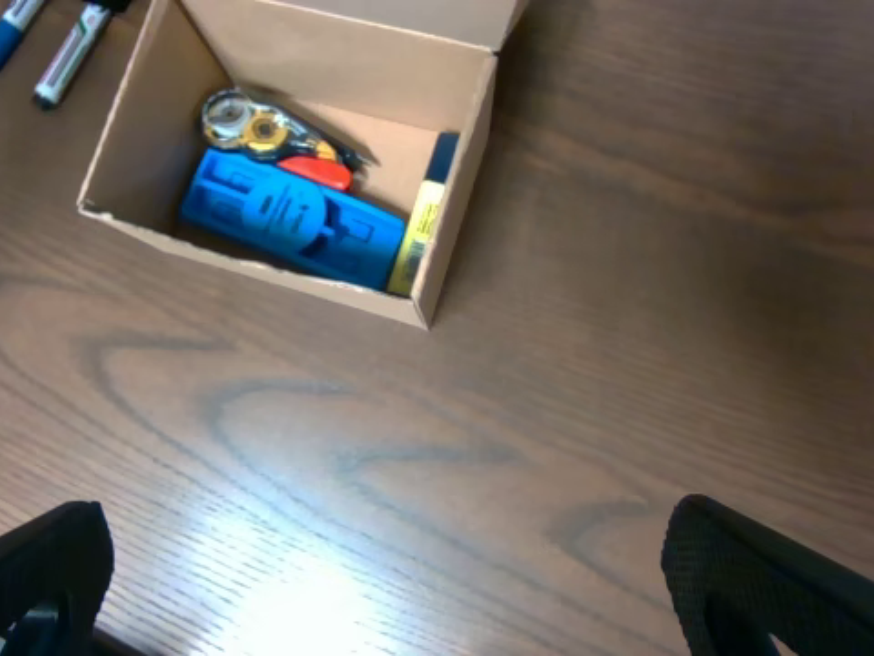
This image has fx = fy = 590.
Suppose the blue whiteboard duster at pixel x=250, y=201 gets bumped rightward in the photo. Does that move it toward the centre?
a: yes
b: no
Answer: a: yes
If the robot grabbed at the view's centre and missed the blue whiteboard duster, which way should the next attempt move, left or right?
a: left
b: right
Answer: a: left
